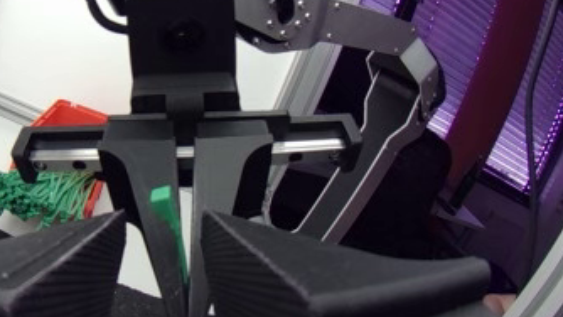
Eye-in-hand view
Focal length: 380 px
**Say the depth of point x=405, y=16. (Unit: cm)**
About 236.1 centimetres from the camera.

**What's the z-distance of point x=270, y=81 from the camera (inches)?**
Estimated at 31.5 inches.

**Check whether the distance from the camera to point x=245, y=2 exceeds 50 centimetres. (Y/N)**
N

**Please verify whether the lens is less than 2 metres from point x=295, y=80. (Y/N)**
Y

